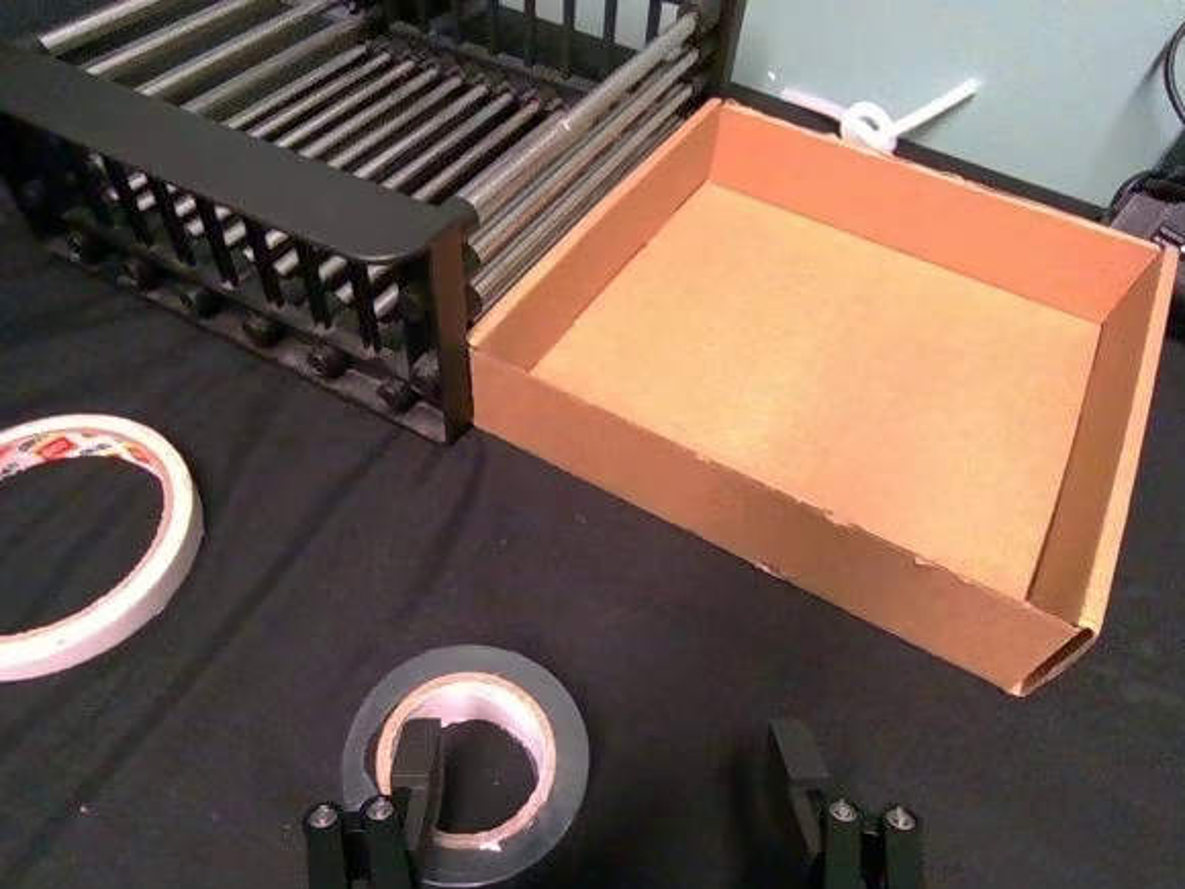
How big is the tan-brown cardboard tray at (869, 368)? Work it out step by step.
True size ≈ 20.1 cm
Edges: (585, 219), (1131, 492)
Apparent size = √((1131 - 585)² + (492 - 219)²) = 610 px
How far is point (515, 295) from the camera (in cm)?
27.3
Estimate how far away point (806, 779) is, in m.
0.16
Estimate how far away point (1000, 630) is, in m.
0.22
